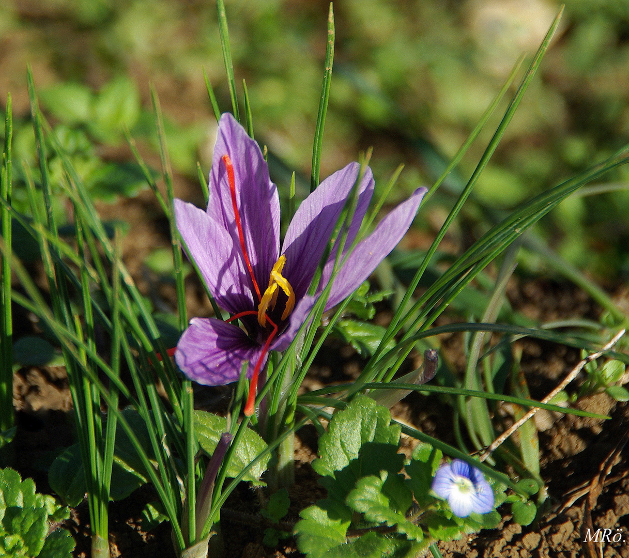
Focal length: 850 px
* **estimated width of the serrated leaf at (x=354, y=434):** 1.4 centimetres.
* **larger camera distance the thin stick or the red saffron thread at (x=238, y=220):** The thin stick.
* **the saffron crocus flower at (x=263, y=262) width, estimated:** 4.5 centimetres.
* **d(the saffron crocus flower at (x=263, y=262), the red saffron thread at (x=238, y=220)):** 1.0 centimetres.
